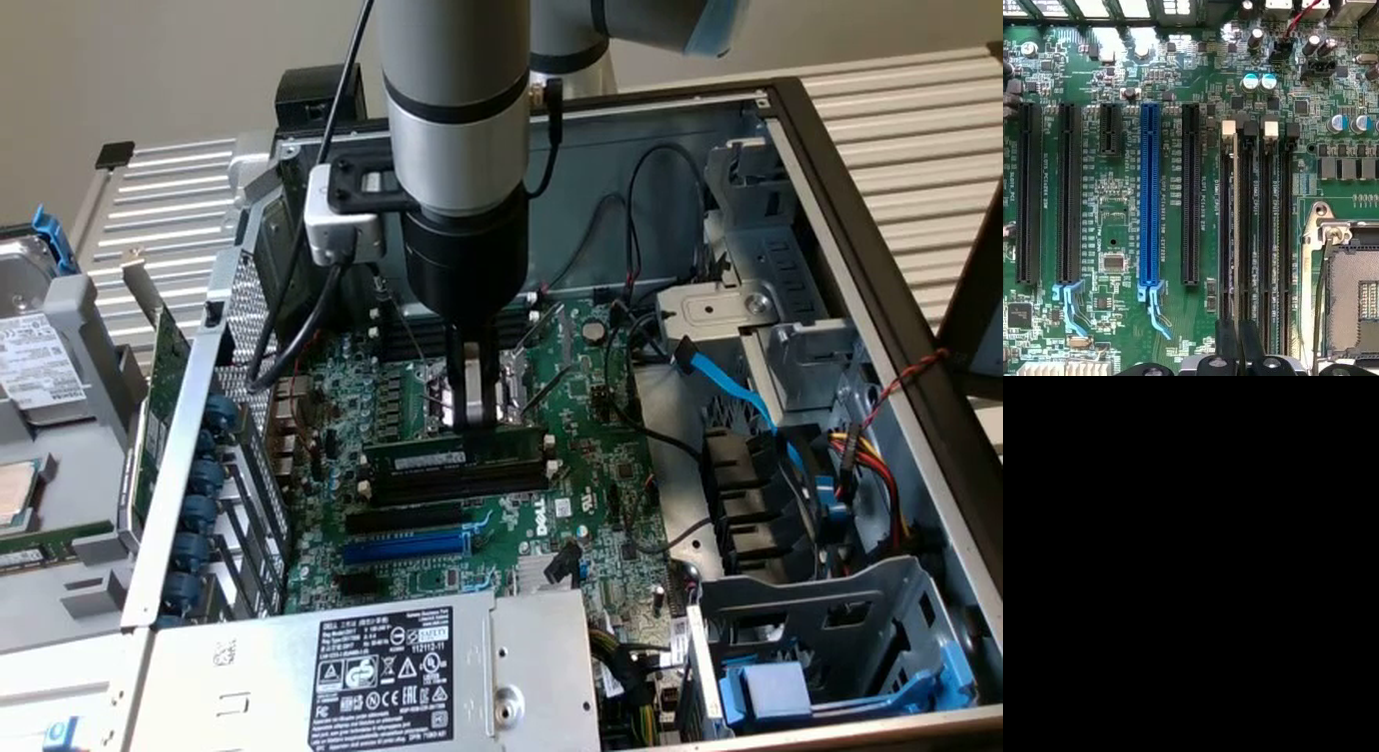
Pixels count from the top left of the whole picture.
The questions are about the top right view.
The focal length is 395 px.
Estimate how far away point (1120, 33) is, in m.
0.206
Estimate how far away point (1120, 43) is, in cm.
20.6
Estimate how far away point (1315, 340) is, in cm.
18.8
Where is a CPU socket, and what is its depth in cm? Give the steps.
Pixel: (1374, 291)
Opposite edges: (1372, 357), (1375, 246)
Size in pixels = √((1375 - 1372)² + (357 - 246)²) = 111 px
True size ≈ 5.8 cm
Depth = focal length × true size / size in pixels = 395 × 5.8 / 111 = 20.6 cm
